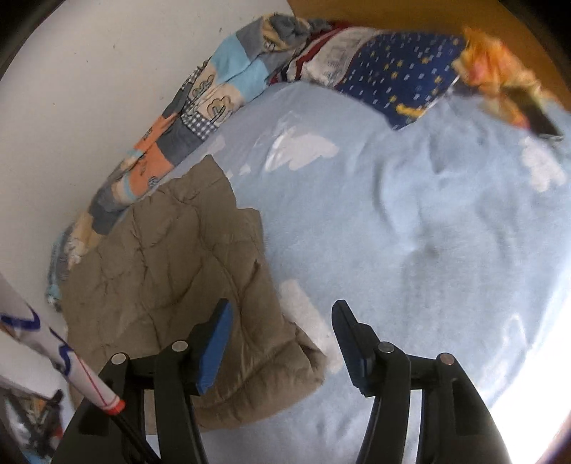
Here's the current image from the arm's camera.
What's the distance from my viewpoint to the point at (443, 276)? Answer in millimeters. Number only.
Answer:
163
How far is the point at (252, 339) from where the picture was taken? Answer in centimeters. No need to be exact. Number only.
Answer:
14
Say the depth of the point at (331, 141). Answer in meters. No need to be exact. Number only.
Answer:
0.33
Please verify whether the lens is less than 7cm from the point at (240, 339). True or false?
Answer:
false
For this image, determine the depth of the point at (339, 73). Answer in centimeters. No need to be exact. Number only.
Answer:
42
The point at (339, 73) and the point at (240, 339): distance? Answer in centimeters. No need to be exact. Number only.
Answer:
60
